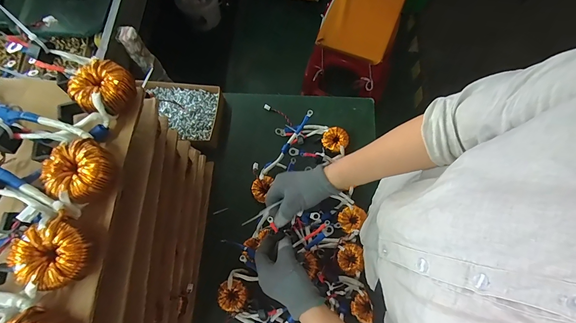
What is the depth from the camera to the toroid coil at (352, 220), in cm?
60.6
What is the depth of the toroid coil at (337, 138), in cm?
66.1
